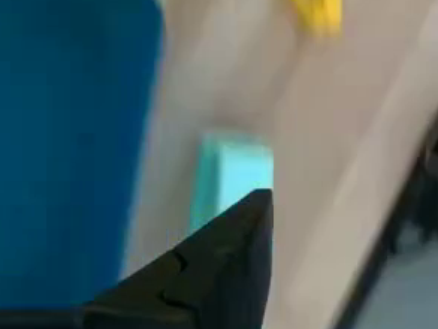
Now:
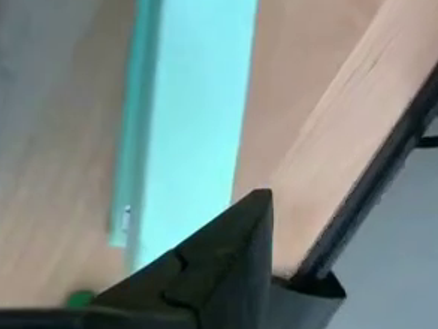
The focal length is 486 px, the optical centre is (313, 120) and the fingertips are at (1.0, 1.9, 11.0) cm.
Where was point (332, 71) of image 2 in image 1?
[327, 204]
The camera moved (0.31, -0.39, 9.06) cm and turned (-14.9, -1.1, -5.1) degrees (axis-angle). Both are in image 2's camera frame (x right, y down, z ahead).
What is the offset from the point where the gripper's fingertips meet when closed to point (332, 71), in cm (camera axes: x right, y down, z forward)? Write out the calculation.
Match in image 1: (327, 204)
Lens distortion: small
With the camera's turn undone = (327, 204) rotated by (14.9, 1.1, 5.1) degrees = (334, 78)
Disparity in y = 78 − 71 = 7 px, too small to triangulate
Estimated depth ≈ 20.6 cm
Right of the camera = (x − centre x) × depth / focal length = (332 − 313) × 20.6 / 486 = 0.8 cm
Down from the camera = (y − centre y) × depth / focal length = (71 − 120) × 20.6 / 486 = -2.1 cm
From the fingertips = (right, down, depth) − fingertips = (0.8, -2.1, 20.6) − (1.0, 1.9, 11.0) = (-0.2, -4.0, 9.6) cm
If I closed now, would that point be between the fingertips? no
